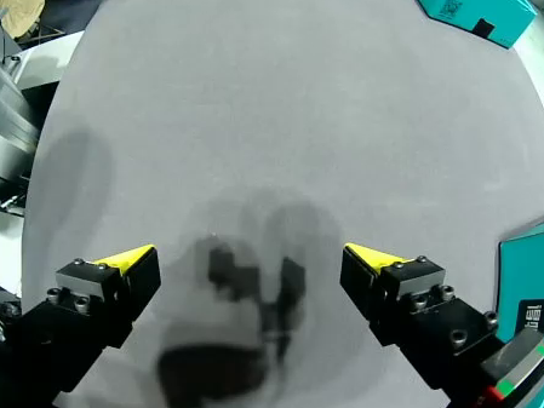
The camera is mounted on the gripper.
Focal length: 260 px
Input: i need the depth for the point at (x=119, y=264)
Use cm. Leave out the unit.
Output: 8.0
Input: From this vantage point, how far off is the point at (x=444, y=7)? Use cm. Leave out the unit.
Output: 27.9
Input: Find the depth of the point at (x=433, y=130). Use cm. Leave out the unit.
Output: 26.6
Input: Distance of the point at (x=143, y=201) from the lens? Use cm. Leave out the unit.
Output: 23.1
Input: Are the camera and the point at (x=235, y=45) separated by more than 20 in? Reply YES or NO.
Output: NO
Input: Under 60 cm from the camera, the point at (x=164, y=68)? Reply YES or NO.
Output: YES
